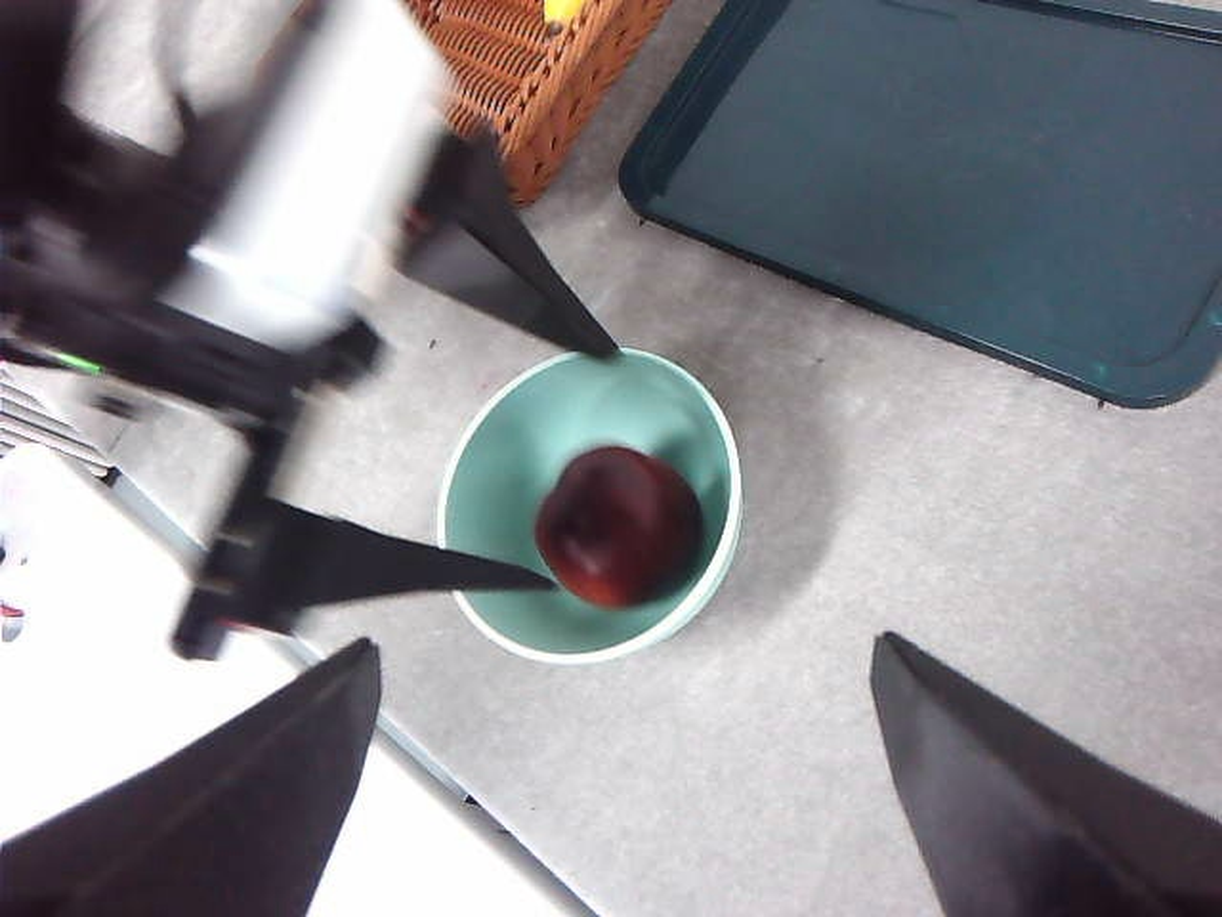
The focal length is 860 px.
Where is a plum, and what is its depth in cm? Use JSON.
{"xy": [619, 526], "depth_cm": 29.8}
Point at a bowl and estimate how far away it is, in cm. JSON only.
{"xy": [503, 436], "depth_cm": 35.0}
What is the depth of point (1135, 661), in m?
0.281
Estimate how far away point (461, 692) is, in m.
0.366
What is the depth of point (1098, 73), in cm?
35.1
